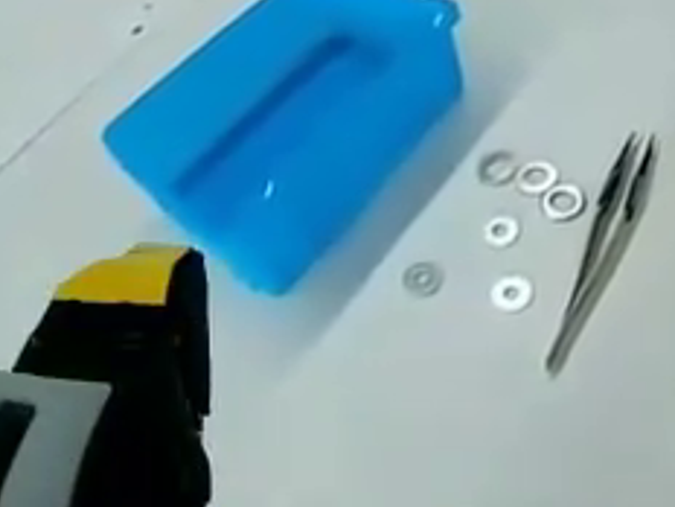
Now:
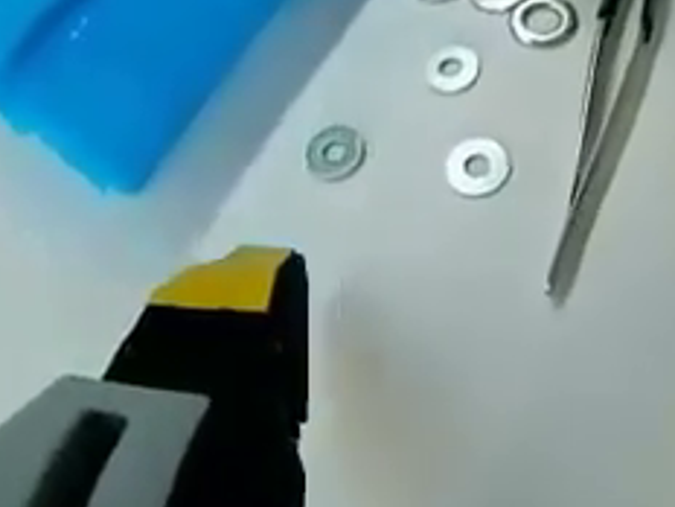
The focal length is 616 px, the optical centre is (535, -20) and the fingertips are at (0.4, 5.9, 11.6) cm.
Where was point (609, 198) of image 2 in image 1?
[592, 316]
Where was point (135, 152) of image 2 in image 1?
[283, 265]
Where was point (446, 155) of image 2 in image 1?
[493, 285]
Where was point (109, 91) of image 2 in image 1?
[263, 217]
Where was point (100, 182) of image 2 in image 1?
[253, 284]
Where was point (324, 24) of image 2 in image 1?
[416, 195]
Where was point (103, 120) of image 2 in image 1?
[258, 238]
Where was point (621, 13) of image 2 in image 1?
[615, 199]
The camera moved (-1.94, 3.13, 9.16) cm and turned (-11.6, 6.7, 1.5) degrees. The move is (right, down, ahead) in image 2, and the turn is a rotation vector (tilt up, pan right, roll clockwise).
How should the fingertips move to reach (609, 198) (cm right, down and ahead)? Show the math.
Same point in image 1: (592, 316)
Lens distortion: too large to triangulate
Depth by eye: about 13.9 cm
Right of the camera: about 1.7 cm
Down from the camera: about 5.2 cm
From the fingertips = (right, down, depth) - fingertips = (1.7, 5.2, 13.9) - (0.4, 5.9, 11.6) = (1.3, -0.7, 2.3) cm
If I closed now, would that point be between the fingertips? no
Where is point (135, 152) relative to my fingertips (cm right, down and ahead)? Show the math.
Same point in image 1: (283, 265)
Lens distortion: too large to triangulate
Depth by eye: about 13.9 cm
Right of the camera: about -11.1 cm
Down from the camera: about 4.8 cm
From the fingertips = (right, down, depth) - fingertips = (-11.1, 4.8, 13.9) - (0.4, 5.9, 11.6) = (-11.5, -1.1, 2.3) cm
If I closed now, would that point be between the fingertips? no
